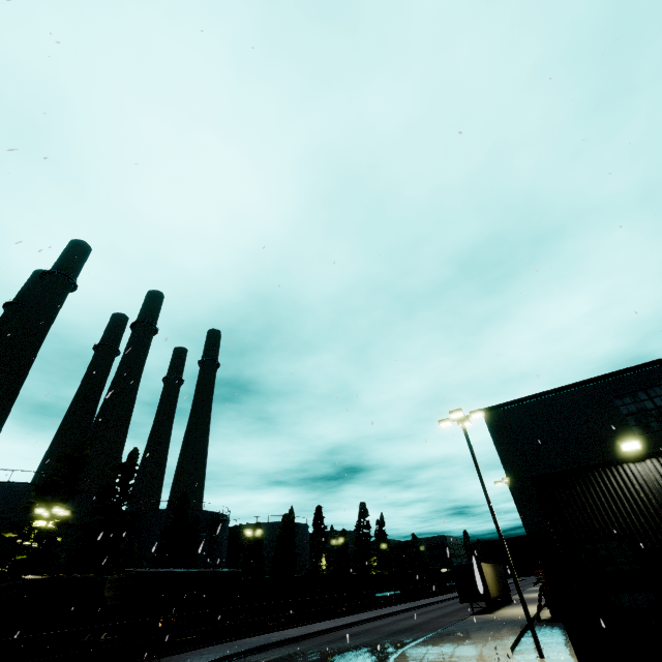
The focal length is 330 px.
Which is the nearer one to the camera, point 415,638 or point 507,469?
point 507,469

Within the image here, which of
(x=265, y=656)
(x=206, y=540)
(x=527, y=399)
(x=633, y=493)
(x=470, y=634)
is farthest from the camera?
(x=206, y=540)

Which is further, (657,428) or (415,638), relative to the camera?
(415,638)

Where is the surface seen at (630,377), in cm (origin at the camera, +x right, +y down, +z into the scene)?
(1043, 160, 1152)

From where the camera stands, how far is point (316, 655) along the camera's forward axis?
19281mm

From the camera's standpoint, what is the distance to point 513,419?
41.8 ft

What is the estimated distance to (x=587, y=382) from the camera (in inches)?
472

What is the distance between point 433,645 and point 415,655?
2.22m

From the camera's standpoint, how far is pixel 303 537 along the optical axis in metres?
64.8

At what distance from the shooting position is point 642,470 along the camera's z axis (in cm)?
1021

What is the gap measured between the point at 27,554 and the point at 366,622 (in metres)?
30.9

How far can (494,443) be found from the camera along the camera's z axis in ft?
41.0

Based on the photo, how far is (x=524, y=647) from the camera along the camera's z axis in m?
15.6

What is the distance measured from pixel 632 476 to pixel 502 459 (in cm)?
360

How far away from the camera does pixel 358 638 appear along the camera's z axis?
2364 cm

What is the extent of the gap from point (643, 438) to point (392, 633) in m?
24.1

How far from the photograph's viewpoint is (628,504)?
1001 centimetres

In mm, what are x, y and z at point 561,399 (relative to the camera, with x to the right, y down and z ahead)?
(8523, 2547, 12258)

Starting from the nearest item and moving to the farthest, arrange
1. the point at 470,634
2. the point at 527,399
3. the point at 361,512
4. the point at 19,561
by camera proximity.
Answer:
the point at 527,399 → the point at 470,634 → the point at 19,561 → the point at 361,512

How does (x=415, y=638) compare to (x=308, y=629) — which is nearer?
(x=415, y=638)

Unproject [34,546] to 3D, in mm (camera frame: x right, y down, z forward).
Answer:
(-24761, 18020, 27656)

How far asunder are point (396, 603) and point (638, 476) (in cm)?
6128

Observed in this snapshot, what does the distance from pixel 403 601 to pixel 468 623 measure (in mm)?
43873
